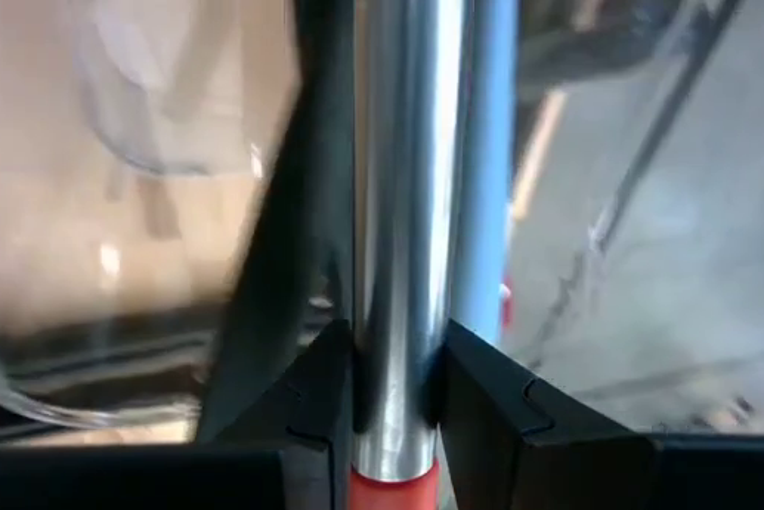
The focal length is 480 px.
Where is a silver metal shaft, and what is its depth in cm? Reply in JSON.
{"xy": [410, 30], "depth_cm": 7.1}
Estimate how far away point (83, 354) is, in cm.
24.9
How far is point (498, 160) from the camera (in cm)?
12.8
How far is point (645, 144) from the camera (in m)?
1.295
